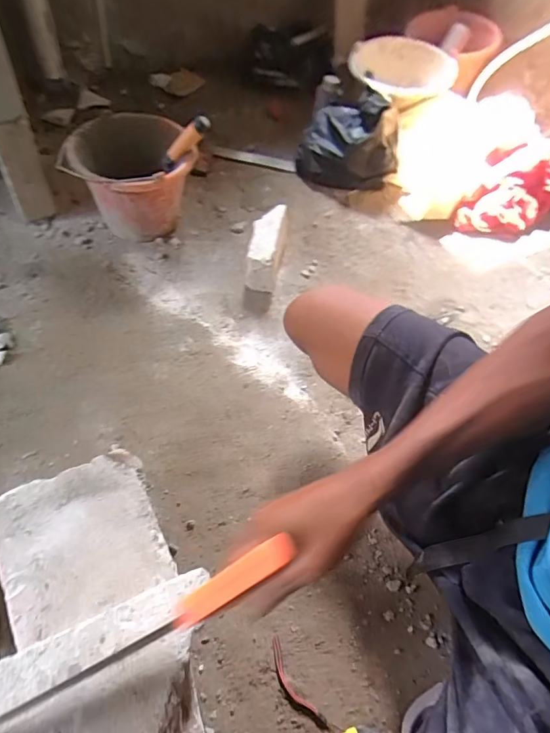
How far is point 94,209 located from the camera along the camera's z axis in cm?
104.5

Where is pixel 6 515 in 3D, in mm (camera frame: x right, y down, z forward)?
(-356, 197, 531)

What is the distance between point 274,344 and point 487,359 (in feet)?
1.697

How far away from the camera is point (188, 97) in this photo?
1459 millimetres

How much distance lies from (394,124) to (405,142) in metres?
0.058

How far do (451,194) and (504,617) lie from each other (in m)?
1.022

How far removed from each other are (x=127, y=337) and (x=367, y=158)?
73.1 centimetres

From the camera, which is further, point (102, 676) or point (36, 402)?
point (36, 402)

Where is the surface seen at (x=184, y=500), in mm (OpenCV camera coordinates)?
(-144, 212, 660)

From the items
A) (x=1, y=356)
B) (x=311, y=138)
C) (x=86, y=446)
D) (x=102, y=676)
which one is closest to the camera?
(x=102, y=676)

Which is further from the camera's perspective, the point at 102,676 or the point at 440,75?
the point at 440,75

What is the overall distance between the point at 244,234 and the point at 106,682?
3.004 ft

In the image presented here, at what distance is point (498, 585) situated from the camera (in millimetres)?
402

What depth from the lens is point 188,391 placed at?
2.594 feet

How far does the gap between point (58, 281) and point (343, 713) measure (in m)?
0.911

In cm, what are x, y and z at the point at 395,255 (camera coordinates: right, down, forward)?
(26.6, -24.2, 108.8)

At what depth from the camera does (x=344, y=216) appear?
116.0 centimetres

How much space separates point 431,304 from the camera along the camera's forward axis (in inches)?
39.40

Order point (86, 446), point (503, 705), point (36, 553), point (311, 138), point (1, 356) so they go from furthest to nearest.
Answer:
point (311, 138), point (1, 356), point (86, 446), point (36, 553), point (503, 705)

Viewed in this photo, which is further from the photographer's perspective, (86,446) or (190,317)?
(190,317)

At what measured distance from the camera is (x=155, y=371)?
81.0cm

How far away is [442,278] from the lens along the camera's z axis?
1.061 meters

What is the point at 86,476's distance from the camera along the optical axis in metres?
0.577
